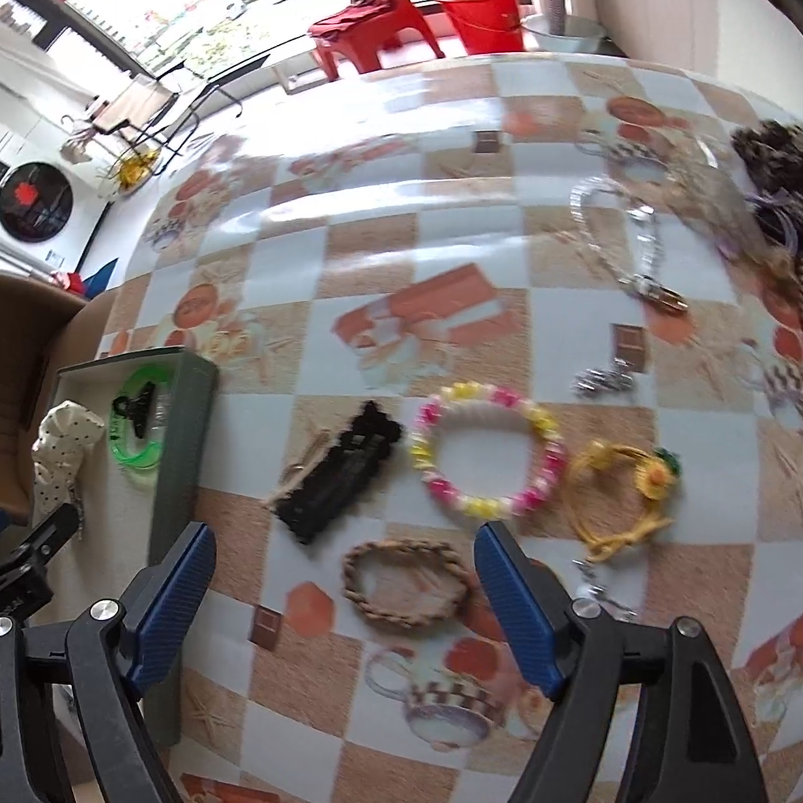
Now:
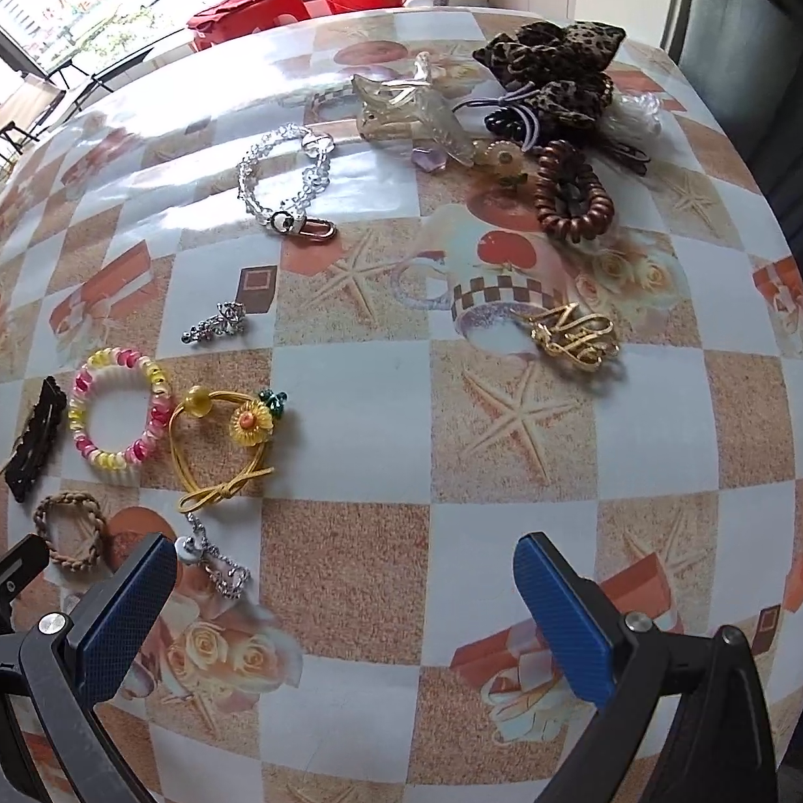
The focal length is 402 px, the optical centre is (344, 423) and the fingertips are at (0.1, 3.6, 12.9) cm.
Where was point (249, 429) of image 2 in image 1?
[659, 485]
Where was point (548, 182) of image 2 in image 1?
out of view
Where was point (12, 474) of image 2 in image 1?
[291, 509]
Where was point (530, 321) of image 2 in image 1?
out of view
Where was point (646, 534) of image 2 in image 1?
out of view
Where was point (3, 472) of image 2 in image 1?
[273, 505]
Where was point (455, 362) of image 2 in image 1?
[769, 435]
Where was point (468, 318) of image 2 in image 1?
[775, 400]
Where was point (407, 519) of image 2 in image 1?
[742, 555]
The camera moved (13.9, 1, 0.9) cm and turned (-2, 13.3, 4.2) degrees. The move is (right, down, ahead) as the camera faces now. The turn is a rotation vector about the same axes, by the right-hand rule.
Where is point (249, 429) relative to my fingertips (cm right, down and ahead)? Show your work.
In image 1: (659, 485)
Lens distortion: too large to triangulate
Depth by eye ≈ 15.4 cm
Right of the camera = (x − centre x) × depth ÷ focal length = (249 − 344) × 15.4 ÷ 402 = -3.6 cm
Down from the camera = (y − centre y) × depth ÷ focal length = (429 − 423) × 15.4 ÷ 402 = 0.2 cm
From the fingertips = (right, down, depth) − fingertips = (-3.6, 0.2, 15.4) − (0.1, 3.6, 12.9) = (-3.7, -3.4, 2.5) cm
If I closed now, would that point be between the fingertips? no
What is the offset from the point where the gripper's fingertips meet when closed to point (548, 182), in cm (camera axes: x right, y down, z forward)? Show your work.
In image 1: out of view, so can't triangulate
Depth by eye ≈ 14.0 cm
Right of the camera ≈ 9.2 cm
Down from the camera ≈ -10.9 cm
From the fingertips = (right, down, depth) − fingertips = (9.2, -10.9, 14.0) − (0.1, 3.6, 12.9) = (9.1, -14.5, 1.1) cm
If I closed now, would that point be between the fingertips? no
